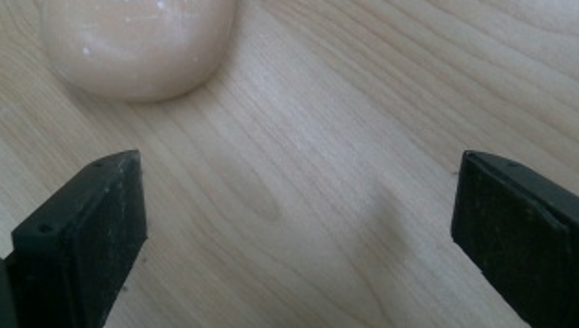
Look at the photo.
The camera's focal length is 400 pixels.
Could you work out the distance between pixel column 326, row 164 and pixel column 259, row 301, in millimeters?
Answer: 45 millimeters
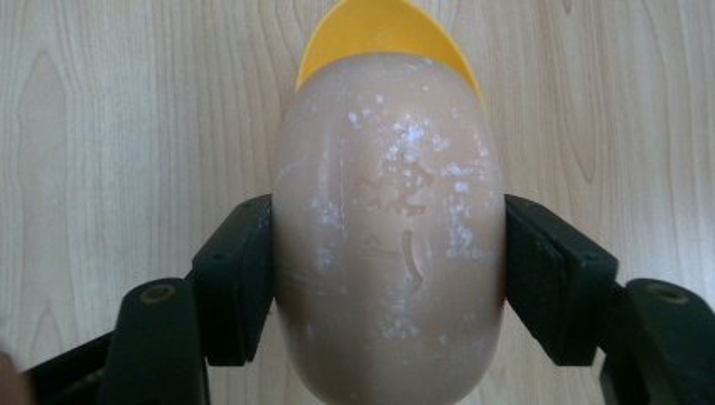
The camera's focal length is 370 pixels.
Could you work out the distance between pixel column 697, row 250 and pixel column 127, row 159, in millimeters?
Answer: 314 millimeters
